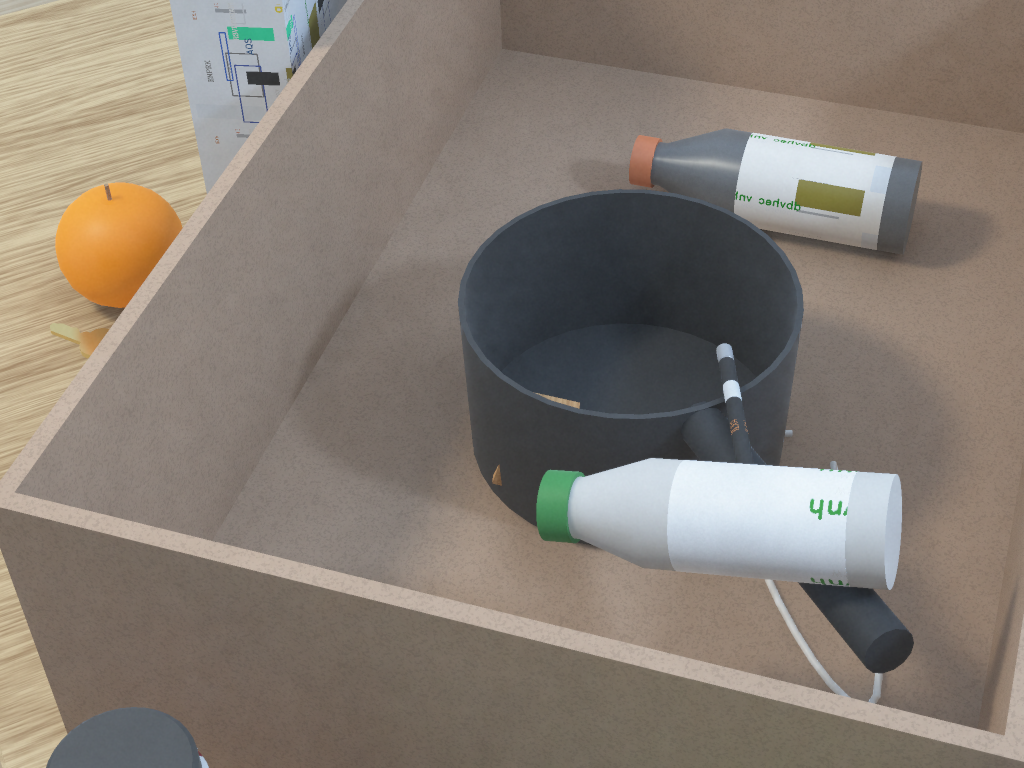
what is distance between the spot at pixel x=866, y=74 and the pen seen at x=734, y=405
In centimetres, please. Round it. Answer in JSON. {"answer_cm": 41}
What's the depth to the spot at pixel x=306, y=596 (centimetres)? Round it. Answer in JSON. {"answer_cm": 66}
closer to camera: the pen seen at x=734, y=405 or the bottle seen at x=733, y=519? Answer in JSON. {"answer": "bottle"}
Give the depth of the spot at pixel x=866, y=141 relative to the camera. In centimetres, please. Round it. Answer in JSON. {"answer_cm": 111}
